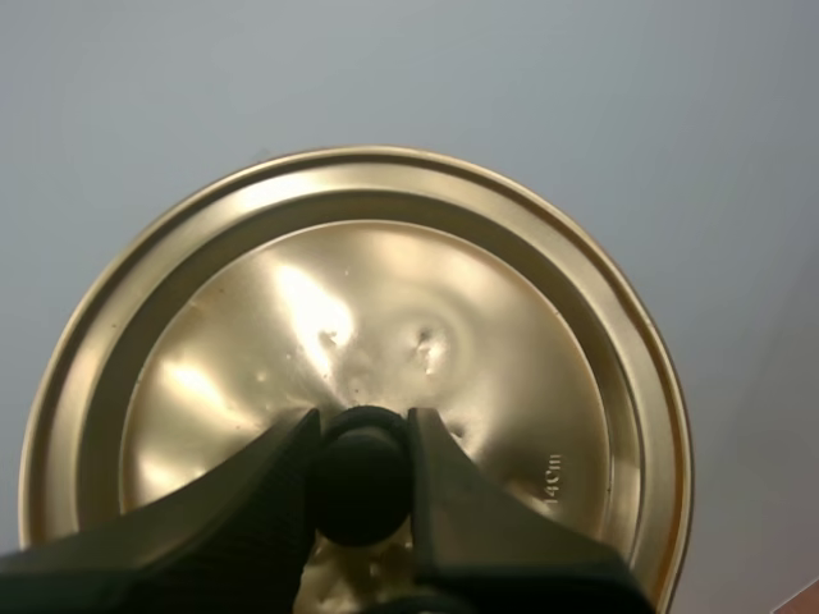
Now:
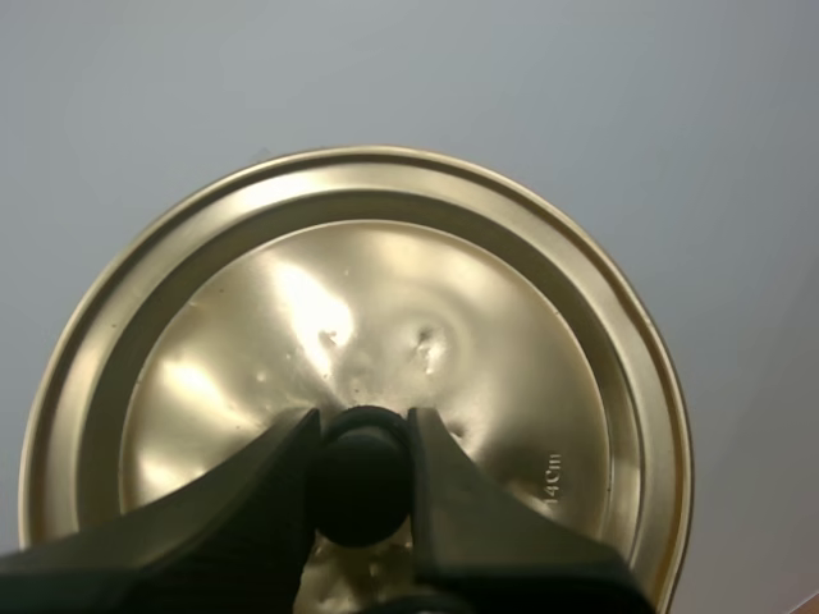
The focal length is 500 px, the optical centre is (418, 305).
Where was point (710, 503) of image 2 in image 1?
[705, 496]
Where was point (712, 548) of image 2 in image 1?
[706, 540]
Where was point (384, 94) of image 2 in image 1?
[378, 86]
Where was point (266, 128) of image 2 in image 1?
[260, 121]
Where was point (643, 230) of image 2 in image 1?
[638, 224]
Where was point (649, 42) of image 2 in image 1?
[644, 35]
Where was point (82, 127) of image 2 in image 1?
[73, 120]
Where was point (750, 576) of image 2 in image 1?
[744, 568]
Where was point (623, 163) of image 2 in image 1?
[619, 156]
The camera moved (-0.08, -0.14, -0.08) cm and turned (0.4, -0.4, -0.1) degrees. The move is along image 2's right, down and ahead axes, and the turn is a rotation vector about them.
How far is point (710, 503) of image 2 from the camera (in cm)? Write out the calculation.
Match in image 1: (705, 496)
Lens distortion: small
With the camera's turn undone = (705, 496) rotated by (-0.4, 0.4, 0.1) degrees = (710, 501)
Shift in y = 501 - 503 = -2 px, too small to triangulate
Depth ≈ 42.3 cm
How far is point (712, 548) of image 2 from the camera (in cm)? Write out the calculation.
Match in image 1: (706, 540)
Lens distortion: small
With the camera's turn undone = (706, 540) rotated by (-0.4, 0.4, 0.1) degrees = (711, 546)
Shift in y = 546 - 548 = -2 px, too small to triangulate
Depth ≈ 43.9 cm
